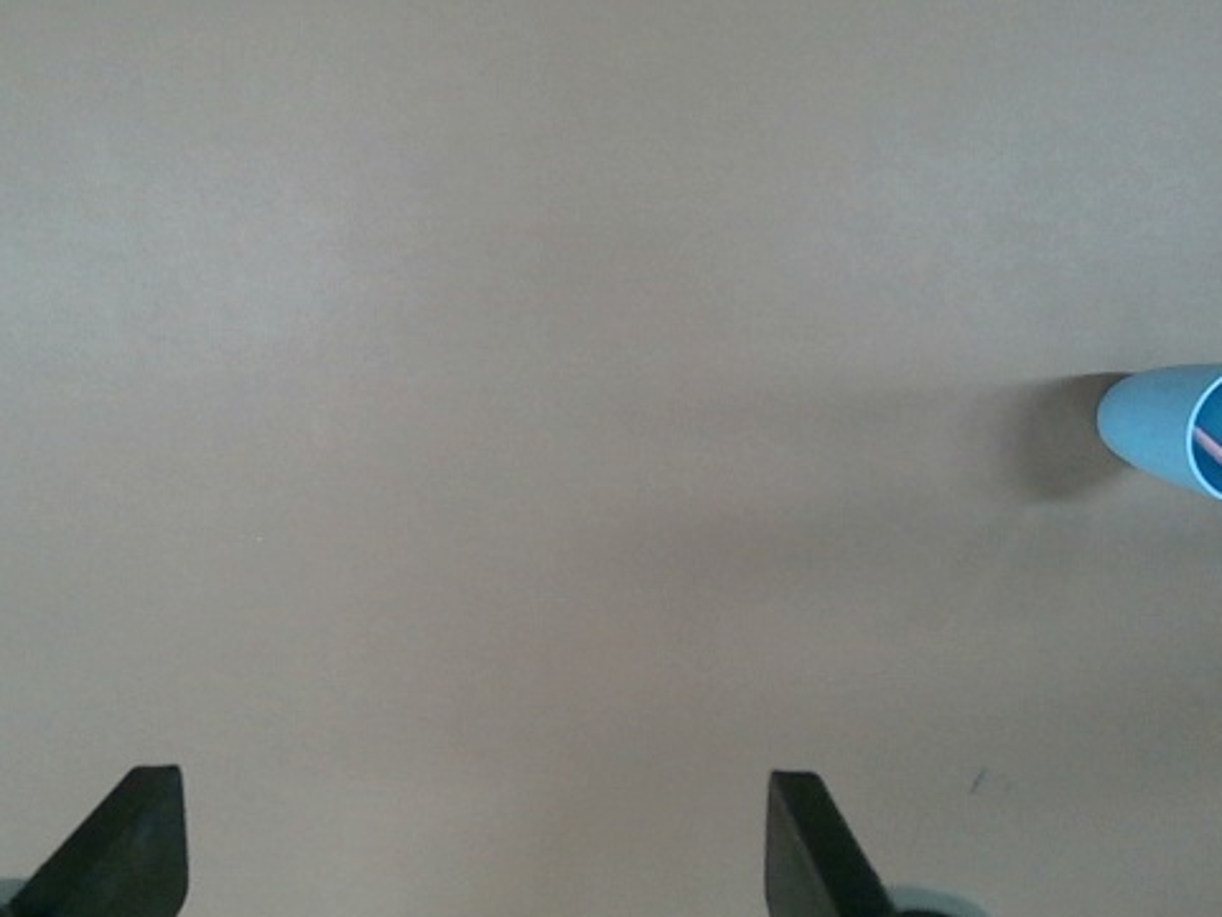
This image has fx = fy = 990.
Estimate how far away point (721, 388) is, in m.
0.611
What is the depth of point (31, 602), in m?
0.618
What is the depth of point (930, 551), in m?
0.631
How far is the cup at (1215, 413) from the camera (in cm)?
55.5
